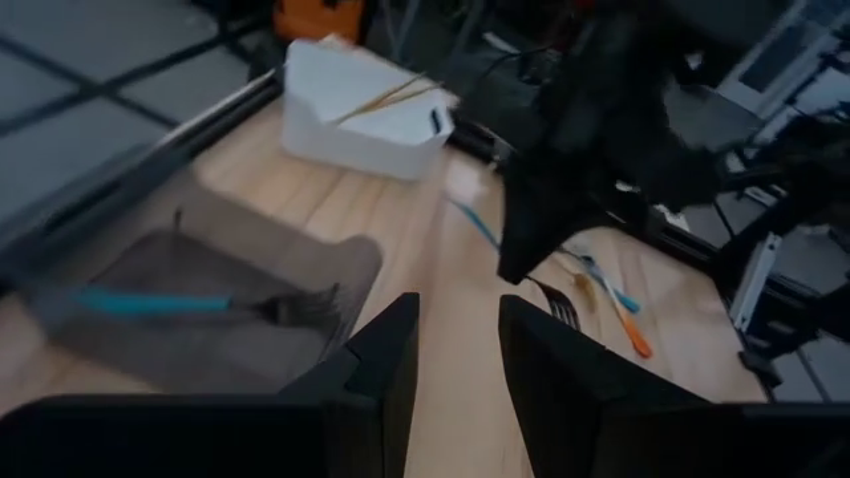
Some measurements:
Horizontally, the white bin at pixel [385, 141] is offset from the gripper to the left.
